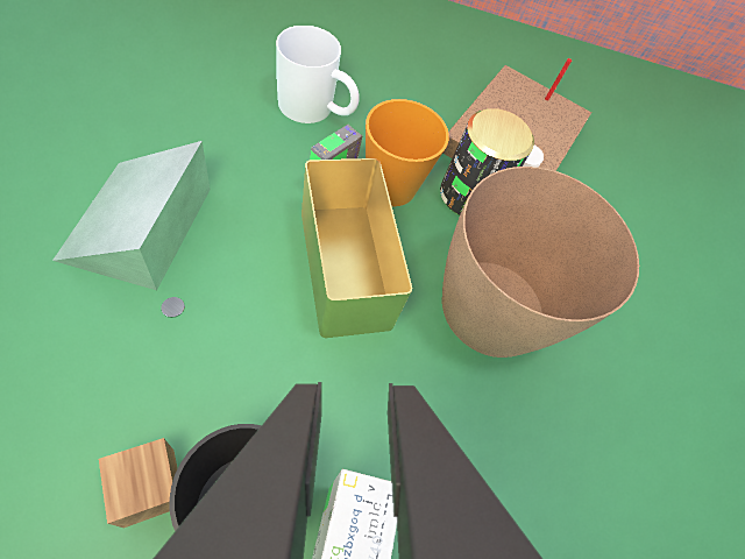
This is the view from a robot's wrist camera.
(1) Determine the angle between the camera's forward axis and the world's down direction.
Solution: 31 degrees
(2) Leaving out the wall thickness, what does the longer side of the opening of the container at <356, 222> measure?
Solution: 0.15 m
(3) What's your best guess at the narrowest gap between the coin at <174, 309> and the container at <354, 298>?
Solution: 0.13 m
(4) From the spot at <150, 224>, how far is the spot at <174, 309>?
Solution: 0.09 m
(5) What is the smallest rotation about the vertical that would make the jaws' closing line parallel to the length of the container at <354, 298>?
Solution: 79 degrees
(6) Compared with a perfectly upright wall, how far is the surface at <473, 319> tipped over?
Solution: 10 degrees
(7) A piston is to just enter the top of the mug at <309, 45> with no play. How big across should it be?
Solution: 0.07 m
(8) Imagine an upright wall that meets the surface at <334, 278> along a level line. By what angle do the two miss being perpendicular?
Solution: 0 degrees
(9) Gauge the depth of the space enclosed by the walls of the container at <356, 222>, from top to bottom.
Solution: 0.08 m
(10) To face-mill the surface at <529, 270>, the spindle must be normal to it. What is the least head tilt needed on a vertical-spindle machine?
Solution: 75 degrees
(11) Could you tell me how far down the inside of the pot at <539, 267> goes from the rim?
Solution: 0.14 m
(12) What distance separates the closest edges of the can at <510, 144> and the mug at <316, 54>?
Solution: 0.13 m
